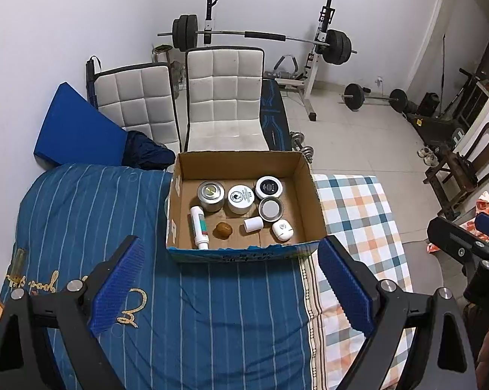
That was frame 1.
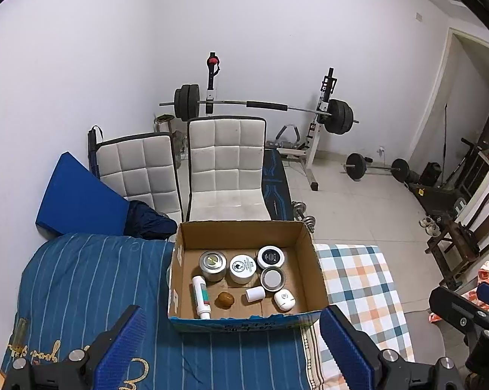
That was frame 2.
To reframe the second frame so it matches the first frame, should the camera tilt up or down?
down
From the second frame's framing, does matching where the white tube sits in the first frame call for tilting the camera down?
yes
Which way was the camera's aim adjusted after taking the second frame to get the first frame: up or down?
down
